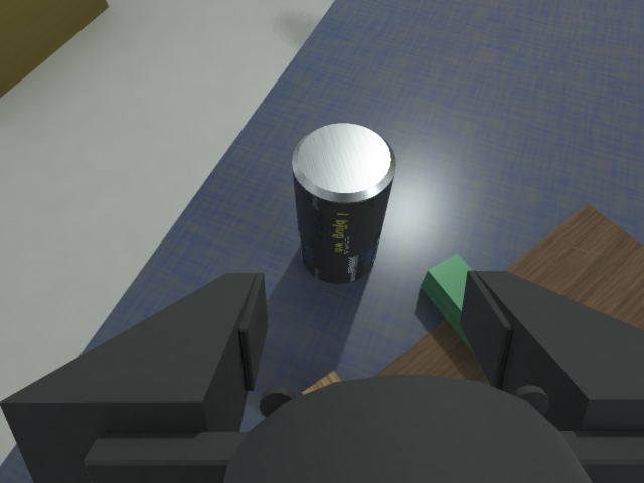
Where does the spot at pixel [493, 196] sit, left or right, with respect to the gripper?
Right.

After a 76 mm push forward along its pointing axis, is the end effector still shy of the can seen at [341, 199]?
Yes.

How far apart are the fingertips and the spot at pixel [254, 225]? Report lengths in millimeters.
274 mm.

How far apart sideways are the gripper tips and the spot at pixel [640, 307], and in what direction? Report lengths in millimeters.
244 mm right.

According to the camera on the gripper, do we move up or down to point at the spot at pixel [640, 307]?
Down.

